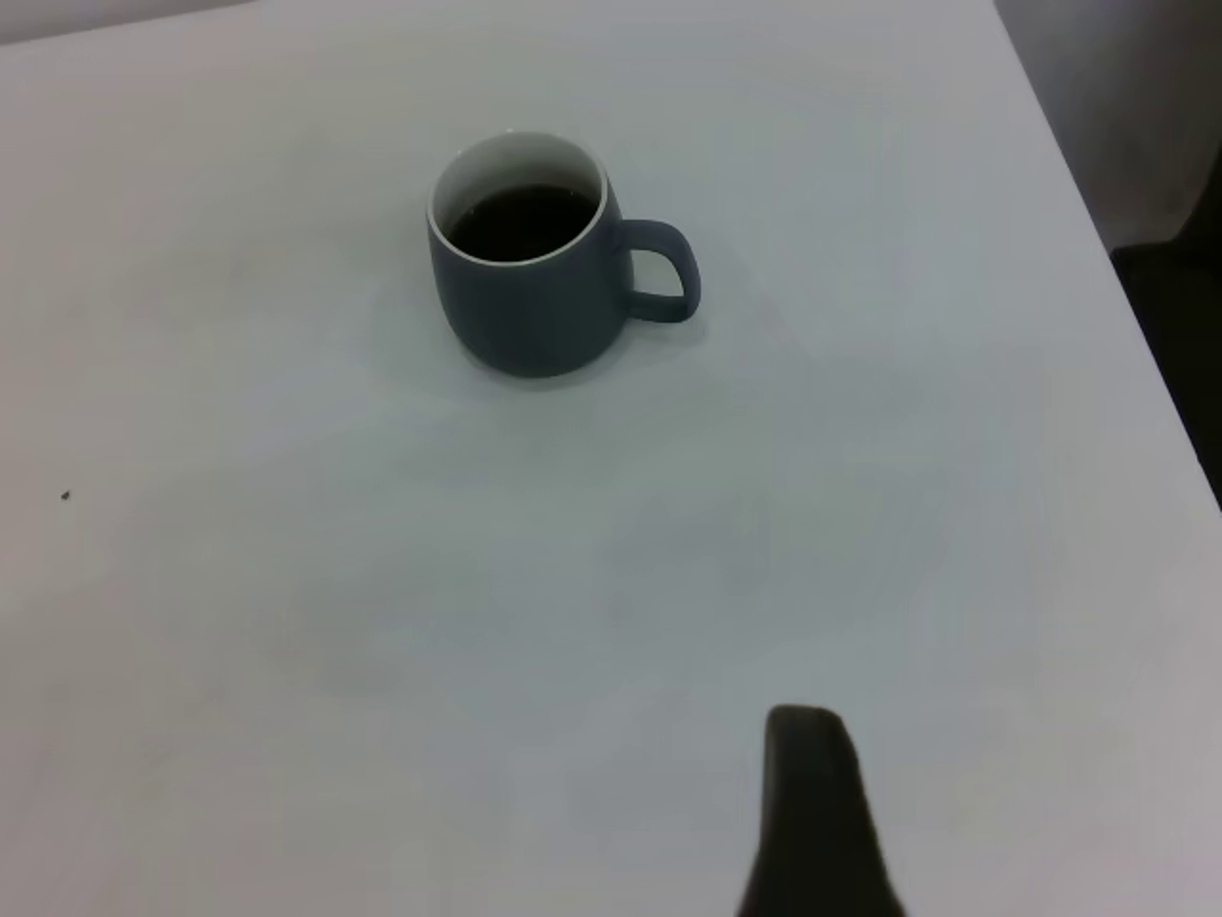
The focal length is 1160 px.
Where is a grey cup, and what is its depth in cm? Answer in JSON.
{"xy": [537, 289], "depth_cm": 51.0}
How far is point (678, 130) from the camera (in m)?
0.645
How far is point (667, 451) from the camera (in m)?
0.544
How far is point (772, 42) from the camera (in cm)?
67.5
